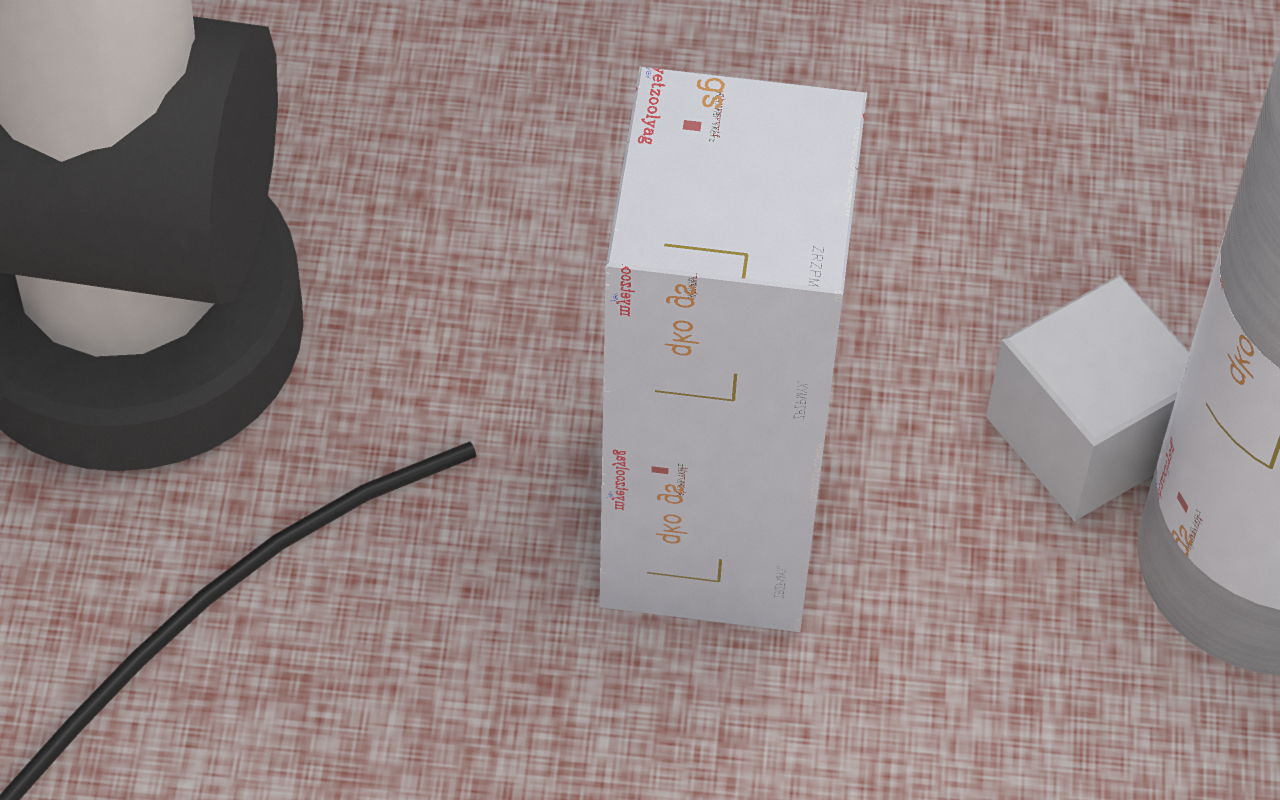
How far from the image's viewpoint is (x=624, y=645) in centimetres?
100.0

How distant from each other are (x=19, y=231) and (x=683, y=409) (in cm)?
21.1

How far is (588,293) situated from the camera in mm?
1075

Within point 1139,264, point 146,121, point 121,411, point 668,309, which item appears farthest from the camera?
point 1139,264

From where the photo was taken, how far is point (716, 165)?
87.0 cm

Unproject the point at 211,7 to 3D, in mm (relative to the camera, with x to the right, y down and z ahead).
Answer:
(-155, -142, 1142)

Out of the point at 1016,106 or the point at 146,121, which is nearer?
the point at 146,121

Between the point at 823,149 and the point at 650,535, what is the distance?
152 millimetres

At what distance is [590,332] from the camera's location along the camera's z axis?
1066 millimetres

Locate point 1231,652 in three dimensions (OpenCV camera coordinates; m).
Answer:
(0.187, 0.080, 0.995)

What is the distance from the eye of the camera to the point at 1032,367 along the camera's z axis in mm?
1004

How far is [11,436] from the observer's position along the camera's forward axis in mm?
1032

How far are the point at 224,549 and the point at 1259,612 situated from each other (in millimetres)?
329

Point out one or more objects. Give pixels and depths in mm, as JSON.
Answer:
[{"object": "box", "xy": [722, 342], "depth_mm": 874}]

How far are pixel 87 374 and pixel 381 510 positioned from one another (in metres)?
0.104

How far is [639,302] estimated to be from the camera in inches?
34.00

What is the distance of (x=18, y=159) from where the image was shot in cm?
93.6

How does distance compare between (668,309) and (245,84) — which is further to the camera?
(245,84)
